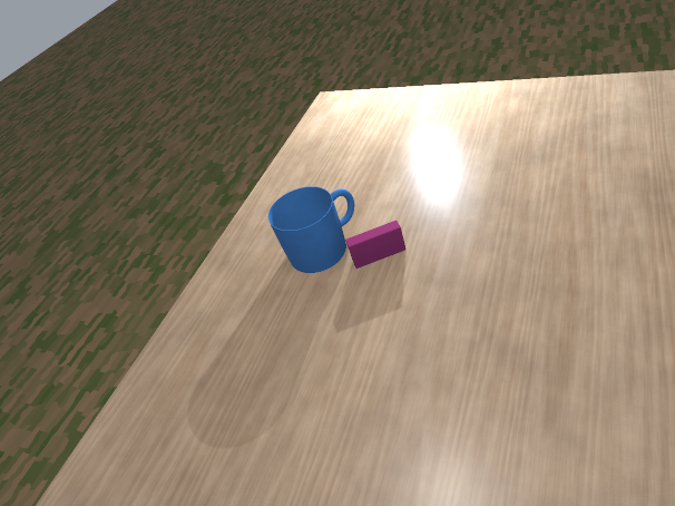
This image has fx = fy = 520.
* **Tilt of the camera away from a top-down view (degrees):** 48 deg
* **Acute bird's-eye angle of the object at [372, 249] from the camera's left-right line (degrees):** 15 deg
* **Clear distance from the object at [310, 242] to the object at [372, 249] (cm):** 1.7 cm
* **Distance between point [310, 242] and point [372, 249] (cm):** 8.1 cm
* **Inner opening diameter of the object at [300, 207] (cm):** 8.5 cm
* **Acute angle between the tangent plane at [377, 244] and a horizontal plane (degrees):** 90 deg
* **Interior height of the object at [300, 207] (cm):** 7.7 cm
